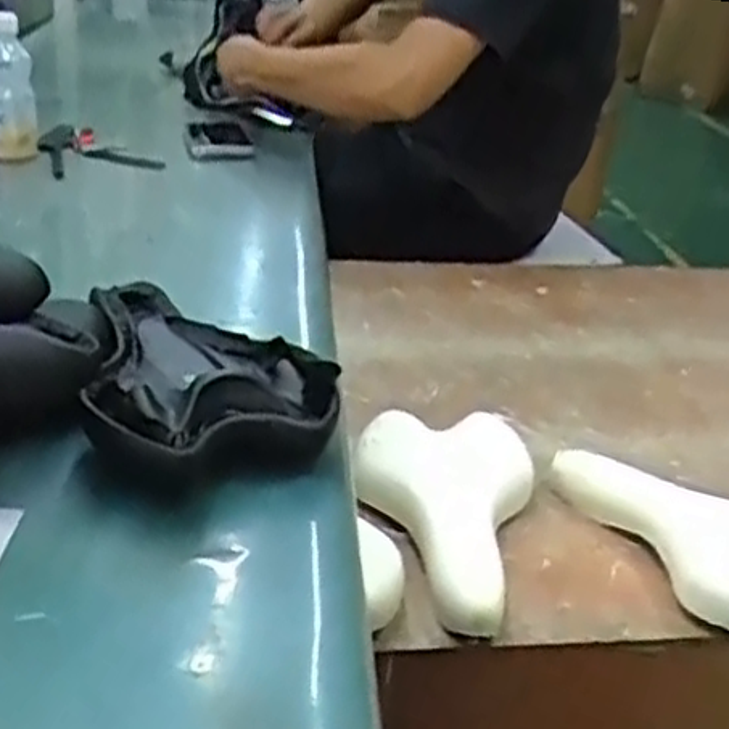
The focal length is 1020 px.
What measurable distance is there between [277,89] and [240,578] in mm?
1072

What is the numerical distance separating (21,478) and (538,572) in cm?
42.3

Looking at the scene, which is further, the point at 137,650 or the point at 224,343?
the point at 224,343

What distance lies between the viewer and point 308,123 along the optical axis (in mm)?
1483

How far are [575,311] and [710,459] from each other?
54.1cm

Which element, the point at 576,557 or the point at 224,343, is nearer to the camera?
the point at 224,343

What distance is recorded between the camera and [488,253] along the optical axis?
173.5 centimetres

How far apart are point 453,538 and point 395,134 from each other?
0.95 meters

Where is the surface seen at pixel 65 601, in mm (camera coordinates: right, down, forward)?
(-147, 116, 491)

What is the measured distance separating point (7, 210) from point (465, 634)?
2.733 feet

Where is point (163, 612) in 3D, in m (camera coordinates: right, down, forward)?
(-0.102, 0.126, 0.511)

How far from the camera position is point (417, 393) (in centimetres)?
111.7

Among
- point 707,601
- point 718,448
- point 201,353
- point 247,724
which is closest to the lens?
point 247,724

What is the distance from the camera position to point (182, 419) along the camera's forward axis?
22.66 inches

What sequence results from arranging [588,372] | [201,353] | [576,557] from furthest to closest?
[588,372], [576,557], [201,353]

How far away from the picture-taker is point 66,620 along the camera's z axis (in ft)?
1.59

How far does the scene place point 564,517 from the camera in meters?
0.89

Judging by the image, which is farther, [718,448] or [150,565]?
[718,448]

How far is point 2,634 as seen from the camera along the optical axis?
0.47 metres

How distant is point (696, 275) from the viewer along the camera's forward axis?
1554 millimetres

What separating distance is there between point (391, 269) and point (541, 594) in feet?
2.56

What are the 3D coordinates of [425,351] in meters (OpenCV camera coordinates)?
(0.072, -0.015, 1.209)

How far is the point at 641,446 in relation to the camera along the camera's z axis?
1.04 metres
